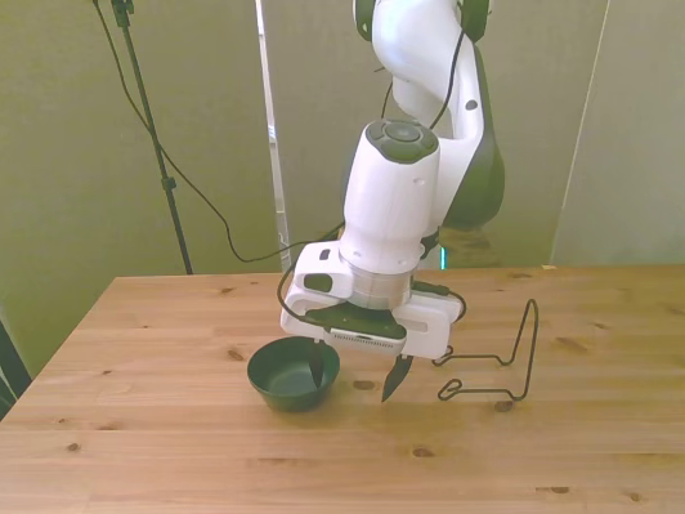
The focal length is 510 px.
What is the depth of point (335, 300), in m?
0.562
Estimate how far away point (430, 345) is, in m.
0.587
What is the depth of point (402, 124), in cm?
46.9
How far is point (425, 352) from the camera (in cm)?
59.3
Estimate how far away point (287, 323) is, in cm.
59.5
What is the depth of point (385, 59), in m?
0.662
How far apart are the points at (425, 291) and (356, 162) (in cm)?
16.7
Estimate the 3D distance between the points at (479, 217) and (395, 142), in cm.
15.1
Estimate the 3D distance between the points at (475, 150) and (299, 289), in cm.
24.0
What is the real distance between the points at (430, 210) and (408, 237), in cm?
3.4
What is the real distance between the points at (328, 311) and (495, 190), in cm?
22.2
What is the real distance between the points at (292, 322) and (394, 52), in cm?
36.5
